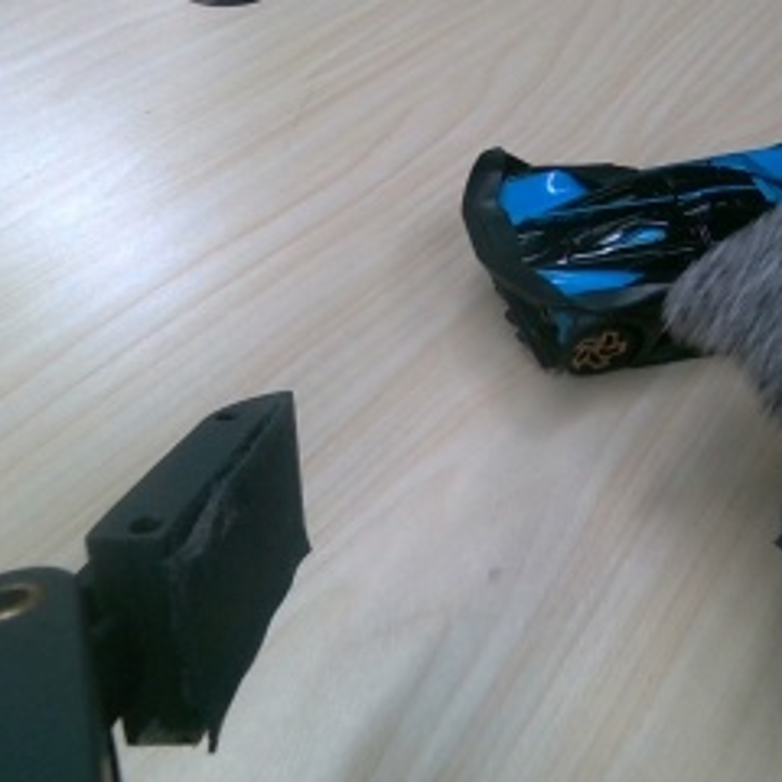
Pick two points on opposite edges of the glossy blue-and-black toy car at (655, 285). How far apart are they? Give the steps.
Real size: about 5.8 cm
Edge pixels: (654, 172), (656, 364)
Size in pixels = sqrt((656 - 654)^2 + (364 - 172)^2) = 192 px
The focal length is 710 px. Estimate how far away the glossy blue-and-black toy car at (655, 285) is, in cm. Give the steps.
Depth = focal length * real size / size in pixels = 710 * 5.8 / 192 = 21.4 cm
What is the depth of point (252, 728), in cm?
14.8
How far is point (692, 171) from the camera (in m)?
0.216
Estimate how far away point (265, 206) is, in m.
0.245
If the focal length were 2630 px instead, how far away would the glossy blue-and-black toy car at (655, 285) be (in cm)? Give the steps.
Depth = focal length * real size / size in pixels = 2630 * 5.8 / 192 = 79.4 cm
